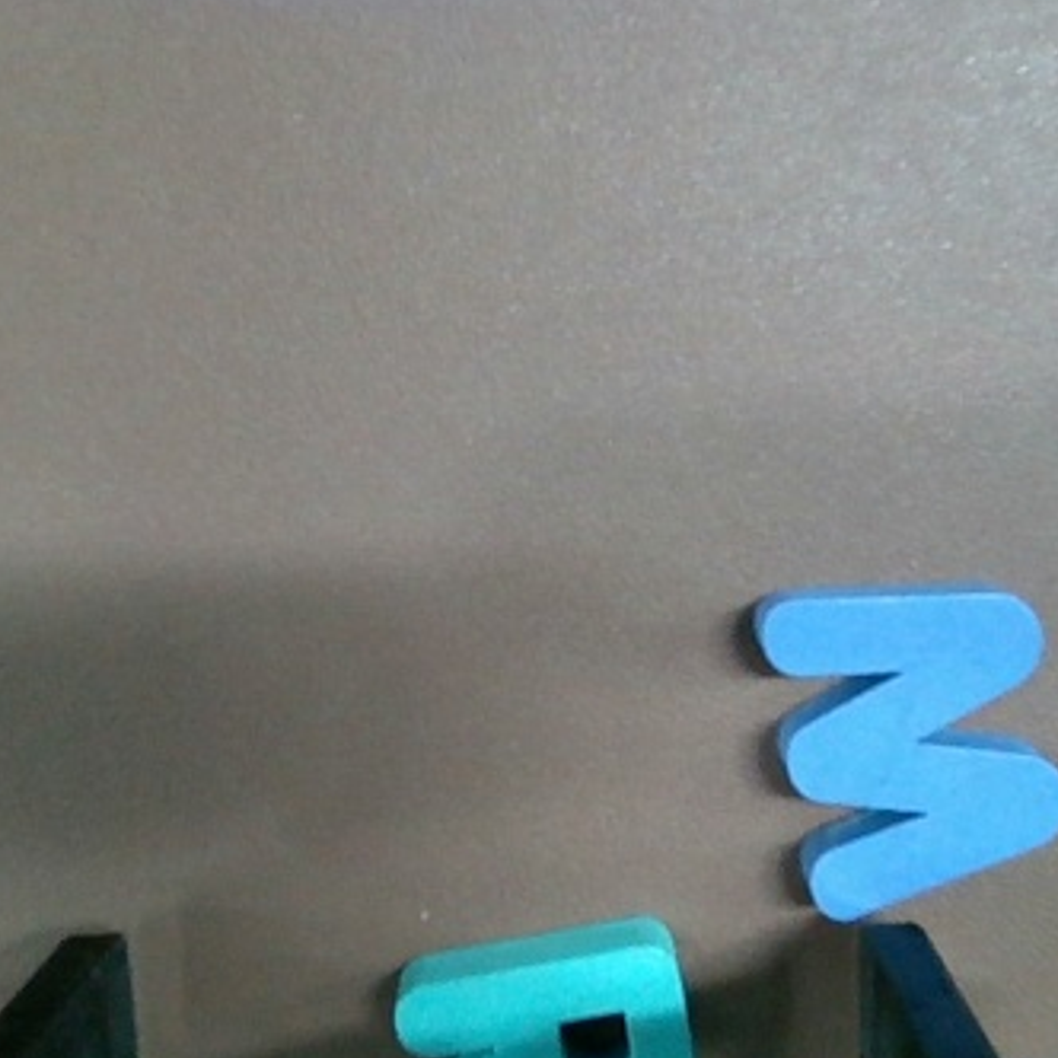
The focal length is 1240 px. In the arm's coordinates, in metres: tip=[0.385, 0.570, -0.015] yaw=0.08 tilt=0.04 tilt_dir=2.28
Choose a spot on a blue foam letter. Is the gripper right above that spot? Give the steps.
Blue foam letter: pixel (527, 1002)
Where the gripper would land: (499, 944)
Gap right in the picture: about 0.004 m
Gap up in the picture: about 0.003 m
Picture right, in the arm's axes = (cos(yaw), sin(yaw)) = (cos(0.08), sin(0.08)) = (0.997, 0.080)
Picture up, in the arm's axes = (-sin(yaw), cos(yaw)) = (-0.080, 0.997)
Move = gap right * picture right + gap up * picture up = 0.004 * (0.997, 0.080) + 0.003 * (-0.080, 0.997) = (0.004, 0.003) m
Goal = tip + move = (0.385, 0.570) + (0.004, 0.003) = (0.389, 0.573) m
Length of the move = sqrt(0.004^2 + 0.003^2) = 0.005 m
Lined up (within 0.02 m)? 0.005 < 0.02, so yes
